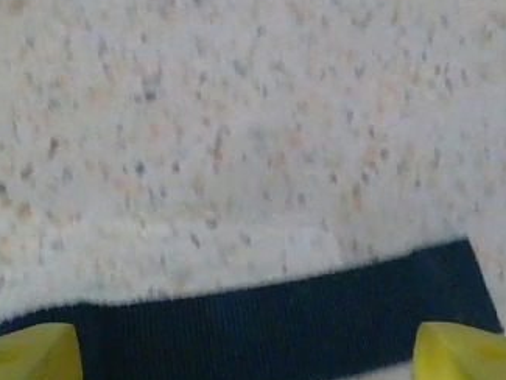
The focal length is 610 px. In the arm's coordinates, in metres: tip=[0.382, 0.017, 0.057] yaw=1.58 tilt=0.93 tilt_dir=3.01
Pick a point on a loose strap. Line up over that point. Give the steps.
Loose strap: at (267, 335)
Spot straight below the gripper: (208, 378)
Gap right in the image ≈ 0.013 m
Gap up in the image ≈ 0.010 m
Image right, in the arm's axes = (cos(yaw), sin(yaw)) = (cos(1.58), sin(1.58)) = (-0.009, 1.000)
Image up, in the arm's axes = (-sin(yaw), cos(yaw)) = (-1.000, -0.009)
Move = gap right · image right + gap up · image up = 0.013 · (-0.009, 1.000) + 0.010 · (-1.000, -0.009) = (-0.010, 0.013) m
Goal = tip + move = (0.382, 0.017) + (-0.010, 0.013) = (0.372, 0.030) m
Length of the move = √((-0.010)² + 0.013²) = 0.016 m
Lined up already (within 0.02 m)? 0.016 < 0.02, so yes
